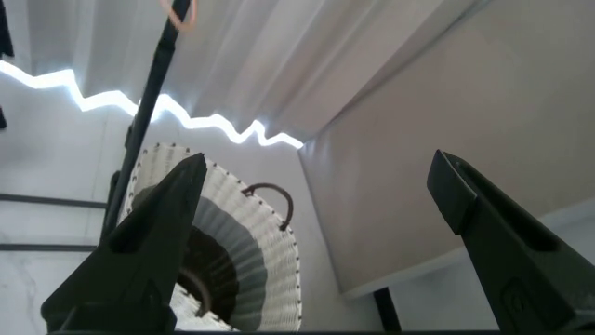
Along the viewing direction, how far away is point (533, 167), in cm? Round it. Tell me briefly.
Somewhere near 92cm.
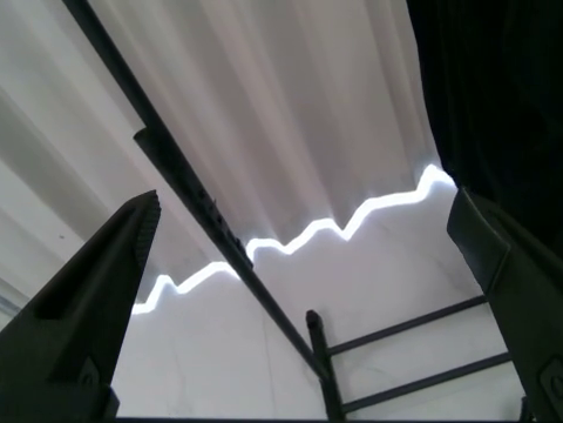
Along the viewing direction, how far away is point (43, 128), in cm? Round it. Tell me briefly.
Somewhere near 97cm.
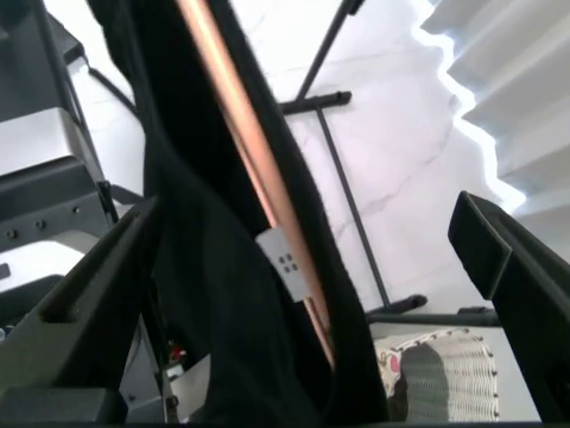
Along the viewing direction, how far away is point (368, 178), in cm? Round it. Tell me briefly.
Somewhere near 130cm.
